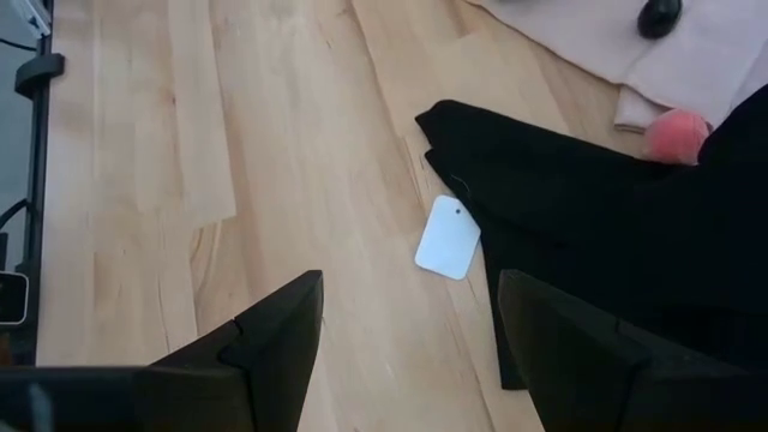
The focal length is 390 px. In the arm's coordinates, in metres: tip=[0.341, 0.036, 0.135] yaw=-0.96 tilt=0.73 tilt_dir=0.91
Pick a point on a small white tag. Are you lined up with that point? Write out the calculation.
Small white tag: at (448, 238)
Where the gripper would land if lowered vertically: (458, 324)
Error right in the picture ≈ -0.003 m
Error up in the picture ≈ 0.056 m
Picture right, in the arm's axes = (cos(yaw), sin(yaw)) = (cos(-0.96), sin(-0.96)) = (0.574, -0.819)
Picture up, in the arm's axes = (-sin(yaw), cos(yaw)) = (0.819, 0.574)
Move = error right × picture right + error up × picture up = -0.003 × (0.574, -0.819) + 0.056 × (0.819, 0.574) = (0.044, 0.035) m
Goal = tip + move = (0.341, 0.036) + (0.044, 0.035) = (0.385, 0.071) m
Length of the move = √(0.044² + 0.035²) = 0.056 m
Lined up (within 0.02 m)? 0.056 ≥ 0.02, so no
